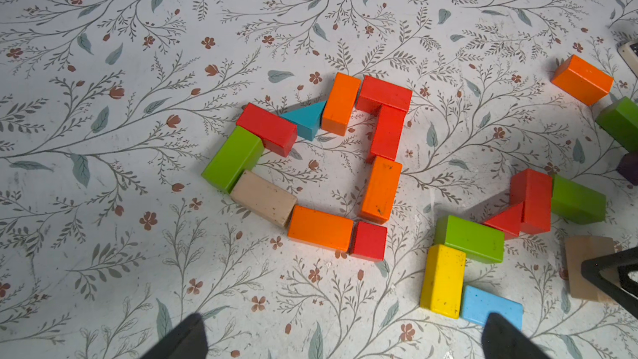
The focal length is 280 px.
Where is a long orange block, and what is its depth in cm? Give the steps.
Location: (341, 100)
Endpoints: (331, 132), (349, 76)
Size in pixels = sqrt((349 - 331)**2 + (132 - 76)**2) = 59 px
Physical size ~ 6.5 cm
Depth = focal length * physical size / size in pixels = 280 * 6.5 / 59 = 30.8 cm
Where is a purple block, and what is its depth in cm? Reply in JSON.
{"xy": [633, 169], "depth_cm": 34.5}
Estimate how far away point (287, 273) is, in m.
0.282
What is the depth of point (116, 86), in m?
0.328
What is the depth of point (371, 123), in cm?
34.6
